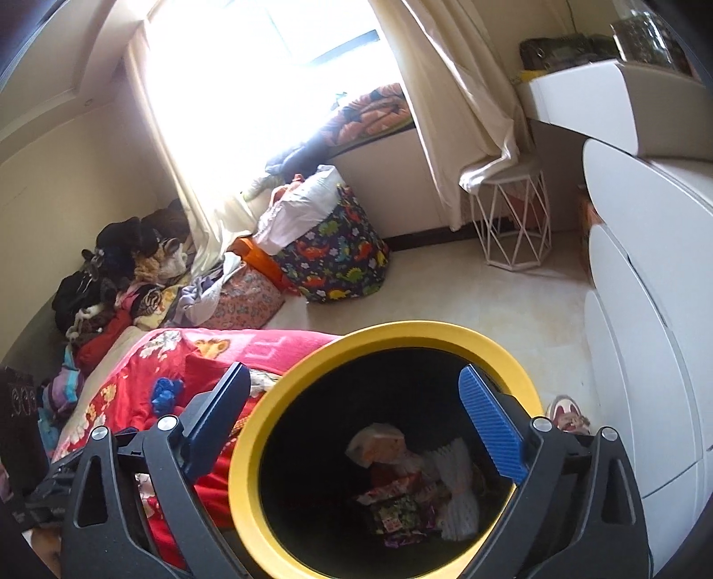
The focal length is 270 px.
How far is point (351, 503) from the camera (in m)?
0.29
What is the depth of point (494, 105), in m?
0.71
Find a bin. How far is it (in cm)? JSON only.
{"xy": [293, 481], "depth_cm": 23.2}
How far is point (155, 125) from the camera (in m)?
1.27
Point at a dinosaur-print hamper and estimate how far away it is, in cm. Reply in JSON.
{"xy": [340, 260], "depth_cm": 121.9}
